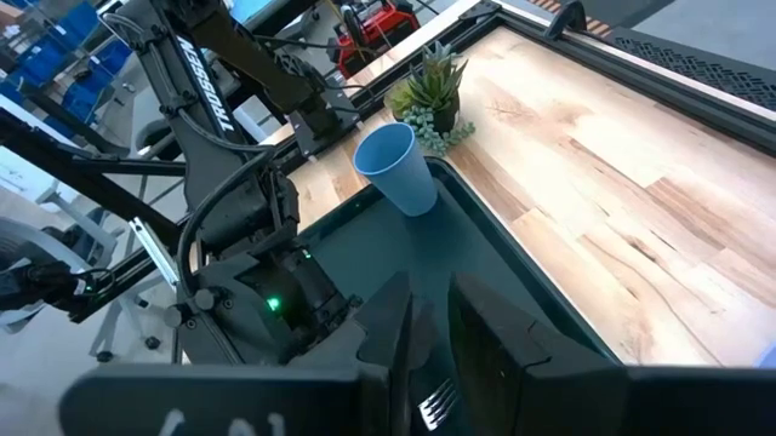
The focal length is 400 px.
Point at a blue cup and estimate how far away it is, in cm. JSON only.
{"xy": [410, 181], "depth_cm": 47.5}
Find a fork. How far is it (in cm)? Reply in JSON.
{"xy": [434, 407], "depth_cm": 37.1}
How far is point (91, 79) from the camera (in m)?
4.103
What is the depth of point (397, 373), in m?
0.062
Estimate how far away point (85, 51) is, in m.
3.826
